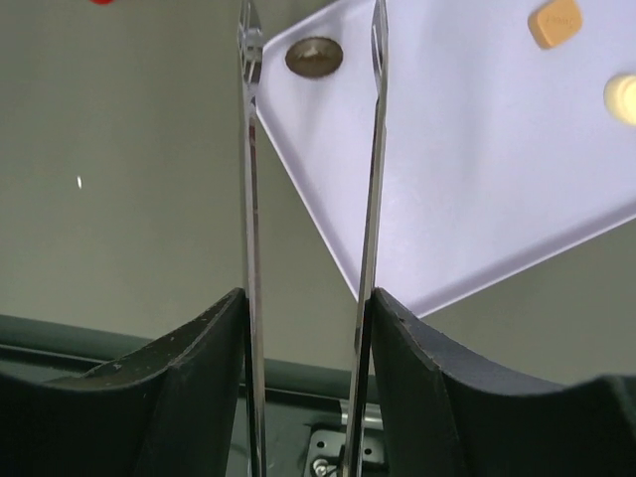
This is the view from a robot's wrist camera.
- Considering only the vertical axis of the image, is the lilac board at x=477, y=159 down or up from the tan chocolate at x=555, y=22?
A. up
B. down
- B
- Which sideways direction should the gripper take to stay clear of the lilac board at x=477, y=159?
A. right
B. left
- B
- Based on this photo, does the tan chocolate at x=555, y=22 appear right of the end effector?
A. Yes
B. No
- A
